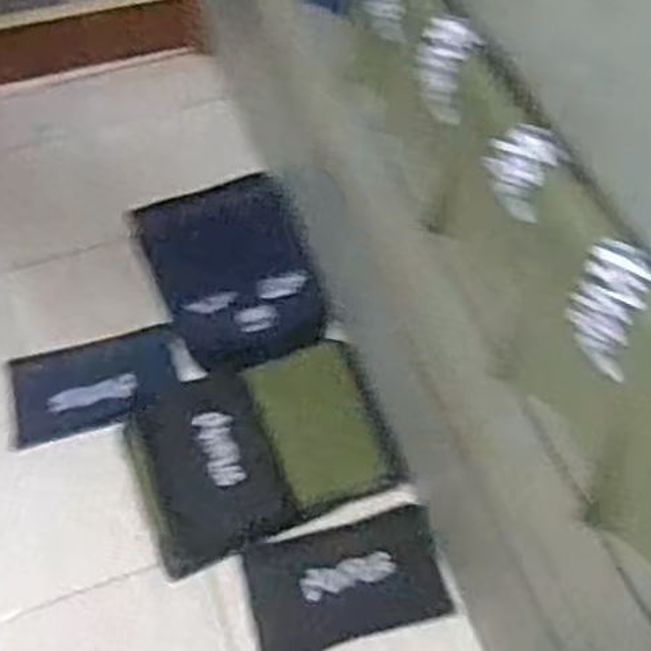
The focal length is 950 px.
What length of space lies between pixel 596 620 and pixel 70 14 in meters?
2.051

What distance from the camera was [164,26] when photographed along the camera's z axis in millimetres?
2562

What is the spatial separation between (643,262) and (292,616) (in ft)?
3.989

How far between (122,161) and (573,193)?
6.651 ft

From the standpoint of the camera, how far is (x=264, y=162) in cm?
227.2

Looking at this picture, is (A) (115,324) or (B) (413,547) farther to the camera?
(A) (115,324)

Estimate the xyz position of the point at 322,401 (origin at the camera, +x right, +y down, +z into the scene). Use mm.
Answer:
(-5, 147, 1831)

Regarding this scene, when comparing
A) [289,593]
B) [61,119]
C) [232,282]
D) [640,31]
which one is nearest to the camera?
[640,31]

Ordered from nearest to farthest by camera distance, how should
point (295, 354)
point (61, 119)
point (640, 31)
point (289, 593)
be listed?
point (640, 31) < point (289, 593) < point (295, 354) < point (61, 119)

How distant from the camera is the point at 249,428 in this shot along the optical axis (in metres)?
1.786

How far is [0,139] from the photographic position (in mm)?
2416

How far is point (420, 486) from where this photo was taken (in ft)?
5.669

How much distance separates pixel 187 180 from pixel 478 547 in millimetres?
1402

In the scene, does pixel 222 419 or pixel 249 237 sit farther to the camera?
pixel 249 237

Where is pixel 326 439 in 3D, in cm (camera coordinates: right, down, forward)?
(0.2, 21.4, 177.5)

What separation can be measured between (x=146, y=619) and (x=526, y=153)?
124.7 cm

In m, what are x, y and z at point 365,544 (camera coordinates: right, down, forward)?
(0.072, 0.393, 1.697)

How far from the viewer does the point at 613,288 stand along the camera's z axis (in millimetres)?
585

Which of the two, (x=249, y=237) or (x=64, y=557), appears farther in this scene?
(x=249, y=237)

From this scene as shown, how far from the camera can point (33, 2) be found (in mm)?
2468

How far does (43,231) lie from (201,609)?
1.151 metres

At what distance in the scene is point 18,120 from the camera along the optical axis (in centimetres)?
244.6

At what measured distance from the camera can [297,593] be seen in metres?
1.657
